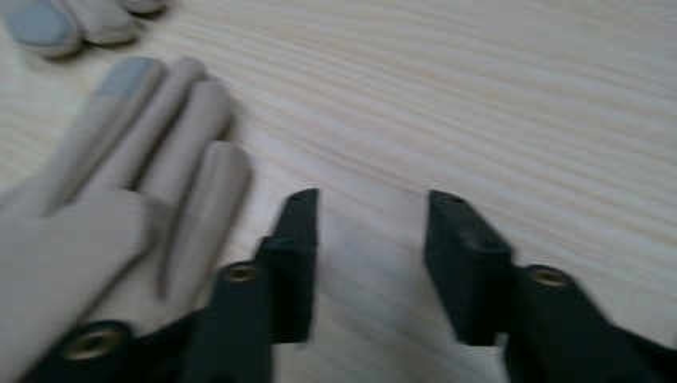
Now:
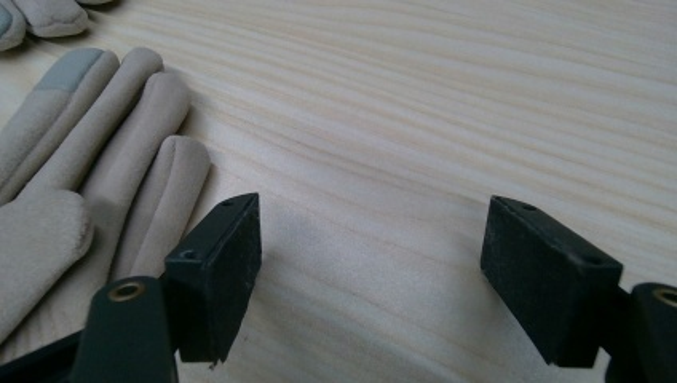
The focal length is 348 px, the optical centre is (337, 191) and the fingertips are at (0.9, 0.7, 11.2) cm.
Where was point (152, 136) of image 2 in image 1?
[198, 141]
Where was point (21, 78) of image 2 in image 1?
[77, 82]
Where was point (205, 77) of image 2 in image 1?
[244, 85]
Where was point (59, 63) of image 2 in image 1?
[114, 69]
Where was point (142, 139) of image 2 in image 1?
[190, 144]
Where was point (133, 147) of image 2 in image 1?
[182, 151]
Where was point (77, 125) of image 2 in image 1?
[133, 129]
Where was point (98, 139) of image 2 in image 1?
[150, 143]
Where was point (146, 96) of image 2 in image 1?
[191, 103]
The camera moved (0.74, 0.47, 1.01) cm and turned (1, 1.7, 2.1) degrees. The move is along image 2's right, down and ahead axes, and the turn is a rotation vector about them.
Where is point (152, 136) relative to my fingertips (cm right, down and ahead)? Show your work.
In image 1: (198, 141)
Lens distortion: small
Without the rotation = (198, 141) rotated by (-1, -1.7, -2.1) degrees = (185, 152)
Disparity in x = 185 - 152 = 33 px
Pixels from centre = 185 - 337 = -152 px
Depth = (focal length * move right - pixels from centre * move ahead) / disparity = (348 * 0.74 - (-152) * 1.01) / 33 = (257.52 - (-153.52)) / 33 = 411.04 / 33 = 12.5 cm
Right of the camera = (x - centre x) * depth / focal length = (152 - 337) * 12.5 / 348 = -6.6 cm
Down from the camera = (y - centre y) * depth / focal length = (136 - 191) * 12.5 / 348 = -2.0 cm
Offset = (right, down, depth) - fingertips = (-6.6, -2.0, 12.5) - (0.9, 0.7, 11.2) = (-7.5, -2.7, 1.3) cm
Would closing now pinch that exact spot? no
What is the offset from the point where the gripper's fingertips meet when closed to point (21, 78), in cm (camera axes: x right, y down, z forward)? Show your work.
In image 1: (77, 82)
Lens distortion: small
Without the rotation = (77, 82) rotated by (-1, -1.7, -2.1) degrees = (58, 96)
Disparity in x = 58 - 21 = 37 px
Pixels from centre = 58 - 337 = -279 px
Depth = (focal length * move right - pixels from centre * move ahead) / disparity = (348 * 0.74 - (-279) * 1.01) / 37 = (257.52 - (-281.79)) / 37 = 539.31 / 37 = 14.6 cm
Right of the camera = (x - centre x) * depth / focal length = (21 - 337) * 14.6 / 348 = -13.3 cm
Down from the camera = (y - centre y) * depth / focal length = (78 - 191) * 14.6 / 348 = -4.7 cm
Offset = (right, down, depth) - fingertips = (-13.3, -4.7, 14.6) - (0.9, 0.7, 11.2) = (-14.2, -5.4, 3.4) cm
Would closing now pinch that exact spot? no
